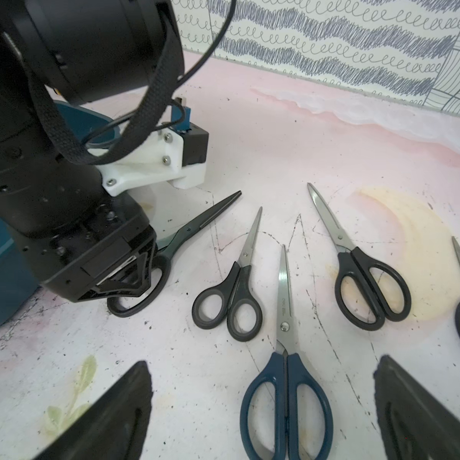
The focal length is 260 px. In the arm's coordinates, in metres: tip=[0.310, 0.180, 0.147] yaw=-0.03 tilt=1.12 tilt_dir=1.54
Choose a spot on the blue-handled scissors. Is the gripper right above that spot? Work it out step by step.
Blue-handled scissors: at (285, 372)
Where the gripper would land: (260, 406)
Offset right in the picture ~ 0.020 m
Offset up in the picture ~ 0.021 m
Picture right, in the arm's axes = (cos(yaw), sin(yaw)) = (cos(-0.03), sin(-0.03)) = (1.000, -0.030)
Picture up, in the arm's axes = (-sin(yaw), cos(yaw)) = (0.030, 1.000)
Move = offset right * picture right + offset up * picture up = 0.020 * (1.000, -0.030) + 0.021 * (0.030, 1.000) = (0.021, 0.020) m
Goal = tip + move = (0.310, 0.180) + (0.021, 0.020) = (0.331, 0.200) m
Distance to move = sqrt(0.021**2 + 0.020**2) = 0.029 m
Lined up (within 0.02 m)? 0.029 >= 0.02, so no
